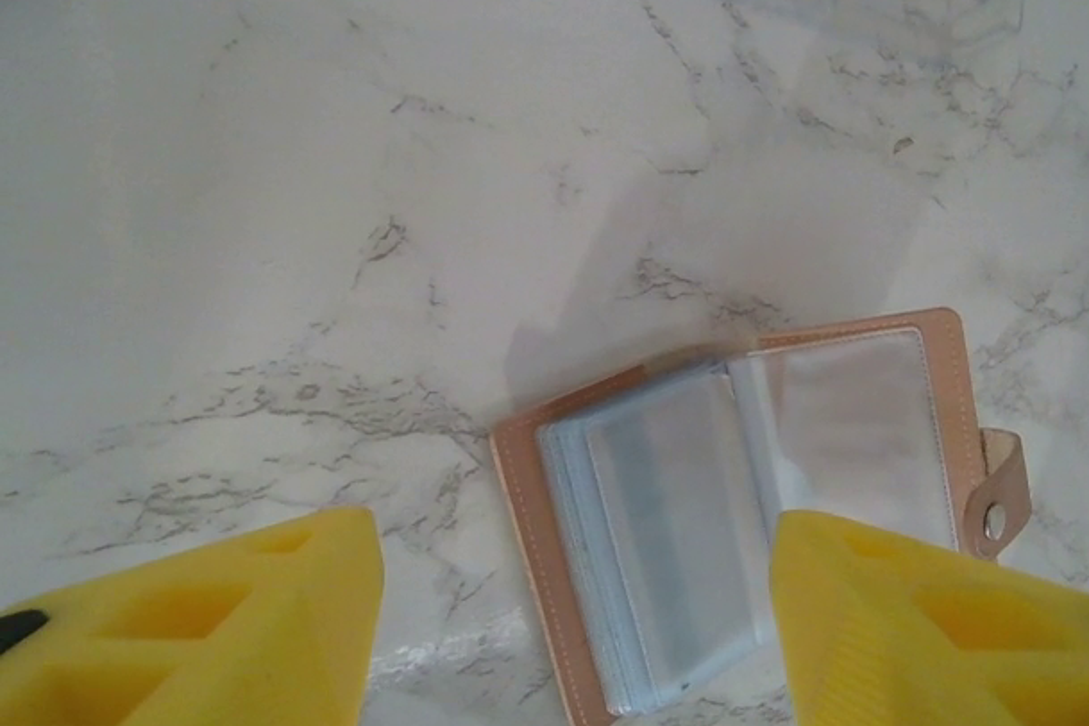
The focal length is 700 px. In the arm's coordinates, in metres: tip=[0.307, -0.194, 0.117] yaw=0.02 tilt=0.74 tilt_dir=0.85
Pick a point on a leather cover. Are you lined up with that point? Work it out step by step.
Leather cover: pixel (984, 456)
Going straight down, the gripper lands at: (369, 439)
Gap right in the picture ≈ 0.169 m
Gap up in the picture ≈ -0.008 m
Picture right, in the arm's axes = (cos(yaw), sin(yaw)) = (cos(0.02), sin(0.02)) = (1.000, 0.020)
Picture up, in the arm's axes = (-sin(yaw), cos(yaw)) = (-0.020, 1.000)
Move = gap right · picture right + gap up · picture up = 0.169 · (1.000, 0.020) + (-0.008) · (-0.020, 1.000) = (0.169, -0.005) m
New position = tip + move = (0.307, -0.194) + (0.169, -0.005) = (0.476, -0.199) m
Distance to move = √(0.169² + (-0.005)²) = 0.169 m
Lined up (within 0.02 m)? 0.169 ≥ 0.02, so no
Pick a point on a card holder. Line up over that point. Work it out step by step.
Card holder: pixel (855, 410)
Going straight down, the gripper lands at: (369, 439)
Gap right in the picture ≈ 0.144 m
Gap up in the picture ≈ 0.004 m
Picture right, in the arm's axes = (cos(yaw), sin(yaw)) = (cos(0.02), sin(0.02)) = (1.000, 0.020)
Picture up, in the arm's axes = (-sin(yaw), cos(yaw)) = (-0.020, 1.000)
Move = gap right · picture right + gap up · picture up = 0.144 · (1.000, 0.020) + 0.004 · (-0.020, 1.000) = (0.144, 0.007) m
New position = tip + move = (0.307, -0.194) + (0.144, 0.007) = (0.451, -0.187) m
Distance to move = √(0.144² + 0.007²) = 0.144 m
Lined up before moving (within 0.02 m)? 0.144 ≥ 0.02, so no
